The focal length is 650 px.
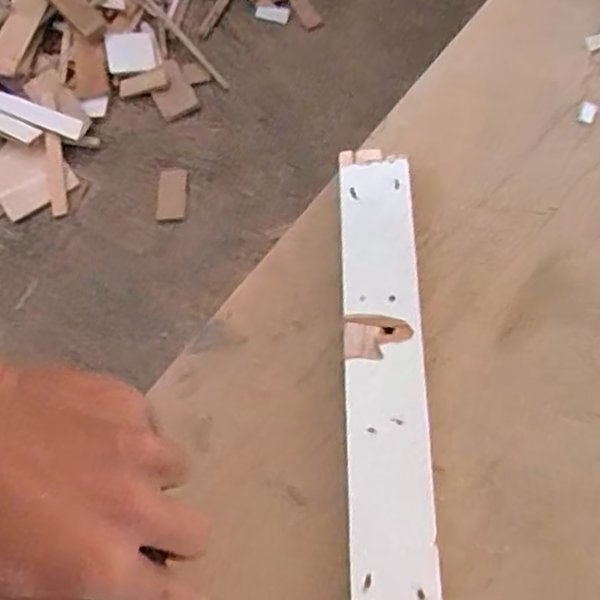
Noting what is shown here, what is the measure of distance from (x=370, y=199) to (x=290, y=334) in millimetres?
104

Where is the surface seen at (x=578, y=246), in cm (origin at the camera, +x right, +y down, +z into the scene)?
(18.4, -3.6, 42.7)

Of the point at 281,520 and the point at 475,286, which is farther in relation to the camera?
the point at 475,286

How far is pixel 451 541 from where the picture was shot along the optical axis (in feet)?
1.171

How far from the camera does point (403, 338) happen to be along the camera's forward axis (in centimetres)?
38.6

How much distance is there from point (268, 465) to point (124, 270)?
980 millimetres

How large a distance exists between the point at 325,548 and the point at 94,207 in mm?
1164

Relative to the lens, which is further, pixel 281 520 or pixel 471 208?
pixel 471 208

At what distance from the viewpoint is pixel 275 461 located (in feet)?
1.253

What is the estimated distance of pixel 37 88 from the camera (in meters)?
1.457

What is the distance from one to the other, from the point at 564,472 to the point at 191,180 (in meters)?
1.135

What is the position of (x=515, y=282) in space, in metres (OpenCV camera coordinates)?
(0.140, -0.012, 0.422)

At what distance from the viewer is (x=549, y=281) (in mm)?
418

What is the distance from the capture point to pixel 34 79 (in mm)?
1461

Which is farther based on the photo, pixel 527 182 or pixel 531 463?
pixel 527 182

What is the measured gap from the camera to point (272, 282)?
0.424 metres

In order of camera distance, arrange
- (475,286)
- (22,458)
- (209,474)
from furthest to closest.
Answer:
1. (475,286)
2. (209,474)
3. (22,458)

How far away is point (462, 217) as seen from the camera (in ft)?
1.440

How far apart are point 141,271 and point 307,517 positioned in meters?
0.988

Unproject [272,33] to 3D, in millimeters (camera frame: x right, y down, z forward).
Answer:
(-66, -639, 1539)

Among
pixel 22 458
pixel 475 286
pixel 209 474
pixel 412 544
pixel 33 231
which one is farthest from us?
pixel 33 231

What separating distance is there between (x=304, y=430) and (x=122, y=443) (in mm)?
144

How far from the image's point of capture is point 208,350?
413 mm
